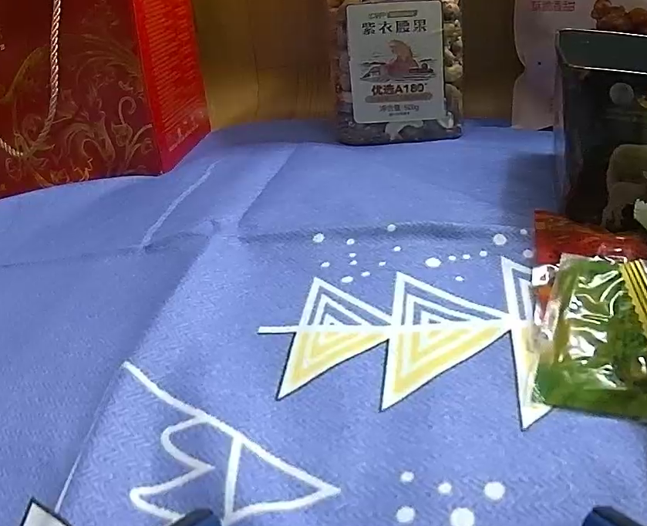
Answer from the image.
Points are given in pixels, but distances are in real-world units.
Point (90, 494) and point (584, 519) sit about 15 cm from each other.
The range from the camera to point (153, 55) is 39 cm.
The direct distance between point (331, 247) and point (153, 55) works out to 23 cm.
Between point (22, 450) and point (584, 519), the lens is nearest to point (584, 519).
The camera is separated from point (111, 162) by 42 cm.
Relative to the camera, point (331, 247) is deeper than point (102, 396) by 7 cm.
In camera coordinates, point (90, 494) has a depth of 16 cm.
